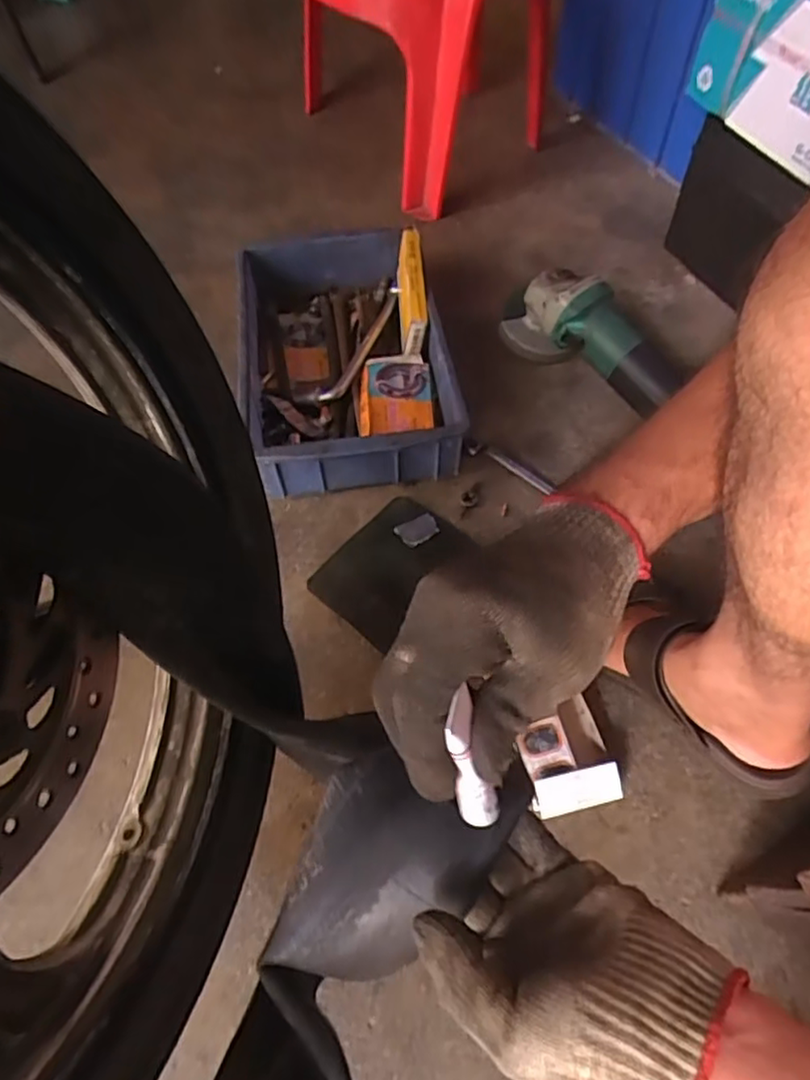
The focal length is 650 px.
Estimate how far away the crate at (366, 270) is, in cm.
76.0
